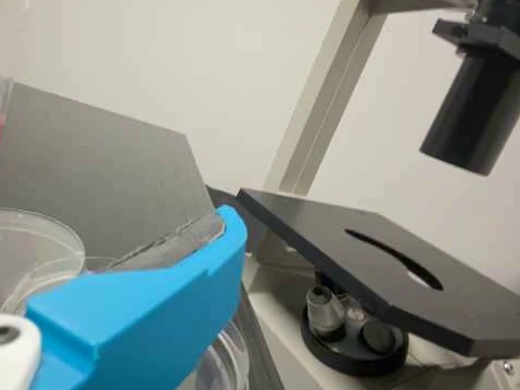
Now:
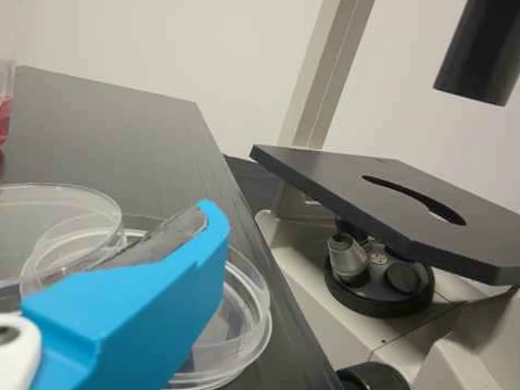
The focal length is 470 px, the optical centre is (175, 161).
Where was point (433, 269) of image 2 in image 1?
[409, 333]
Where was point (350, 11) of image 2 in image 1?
[343, 66]
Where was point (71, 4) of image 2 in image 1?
[70, 25]
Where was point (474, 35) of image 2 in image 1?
[462, 105]
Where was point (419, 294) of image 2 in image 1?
[393, 355]
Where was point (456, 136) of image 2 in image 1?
[435, 189]
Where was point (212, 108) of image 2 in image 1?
[200, 139]
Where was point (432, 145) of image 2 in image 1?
[411, 195]
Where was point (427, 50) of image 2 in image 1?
[412, 103]
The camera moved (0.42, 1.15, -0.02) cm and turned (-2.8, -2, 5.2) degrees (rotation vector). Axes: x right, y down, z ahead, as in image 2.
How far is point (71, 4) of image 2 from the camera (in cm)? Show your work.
Match in image 1: (70, 25)
Lens distortion: small
Corrected for the turn = (70, 25) rotated by (2.8, 2, -5.2) degrees = (73, 10)
Parallax in y = 10 - 4 = 6 px, too small to triangulate
Depth by eye ≈ 101.5 cm
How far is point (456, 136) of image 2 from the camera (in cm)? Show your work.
Match in image 1: (435, 189)
Lens distortion: small
Corrected for the turn = (435, 189) rotated by (2.8, 2, -5.2) degrees = (457, 141)
Parallax in y = 141 - 136 = 5 px, too small to triangulate
Depth by eye ≈ 105.2 cm
